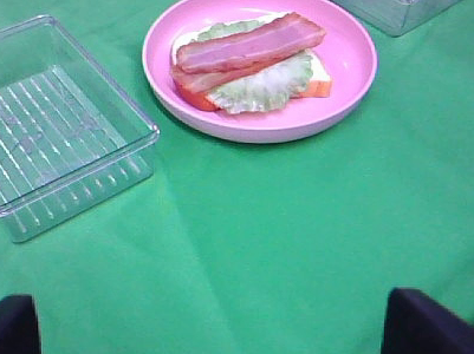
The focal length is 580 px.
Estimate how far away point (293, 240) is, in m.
0.43
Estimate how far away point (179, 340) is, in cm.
38.0
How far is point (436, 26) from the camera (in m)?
0.60
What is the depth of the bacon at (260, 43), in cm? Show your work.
True span ≈ 13.5 cm
Edge pixels: (180, 68), (320, 26)
Span in pixels = √((320 - 180)² + (68 - 26)²) = 146 px
Distance from the camera = focal length · true span / span in pixels = 580 · 13.5 / 146 = 53.6 cm
